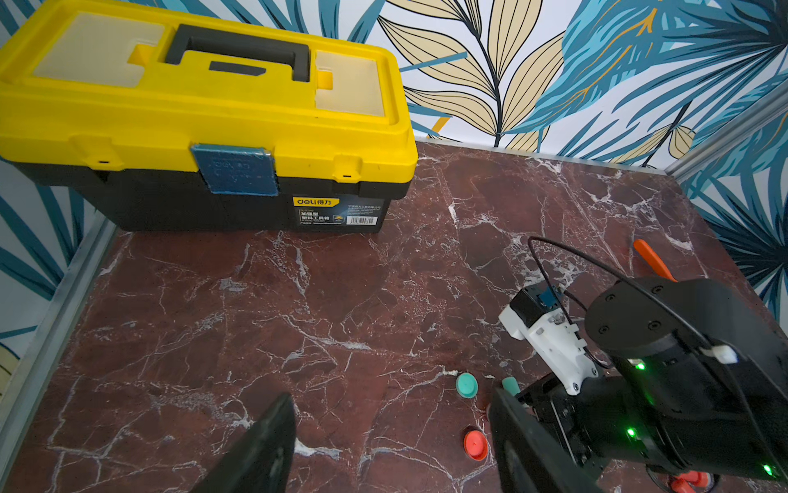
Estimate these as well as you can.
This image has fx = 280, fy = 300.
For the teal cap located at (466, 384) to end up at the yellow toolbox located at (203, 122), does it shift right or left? Left
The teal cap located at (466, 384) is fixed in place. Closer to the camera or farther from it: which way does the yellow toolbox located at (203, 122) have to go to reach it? Farther
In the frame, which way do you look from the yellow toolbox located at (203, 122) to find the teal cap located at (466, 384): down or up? Down
